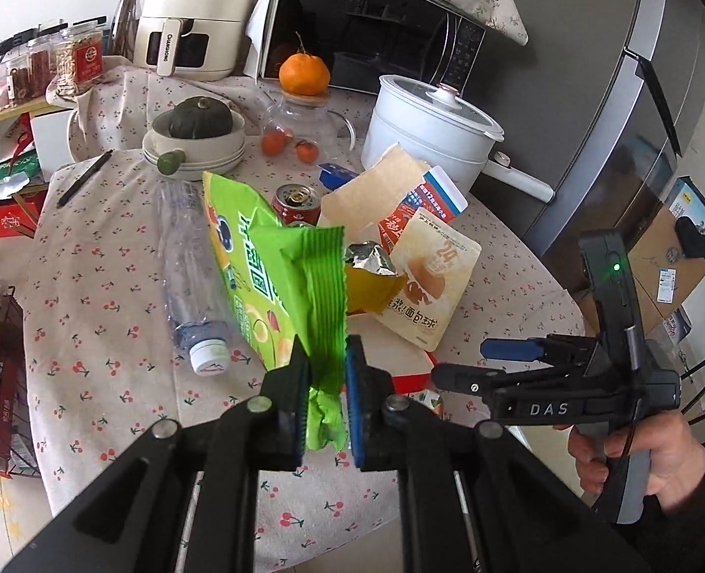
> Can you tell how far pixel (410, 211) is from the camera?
0.407 metres
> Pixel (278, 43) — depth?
0.398 metres
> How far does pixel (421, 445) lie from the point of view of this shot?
0.065 metres
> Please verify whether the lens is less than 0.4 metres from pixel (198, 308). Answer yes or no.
yes
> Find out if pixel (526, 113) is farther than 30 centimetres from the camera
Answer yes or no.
yes
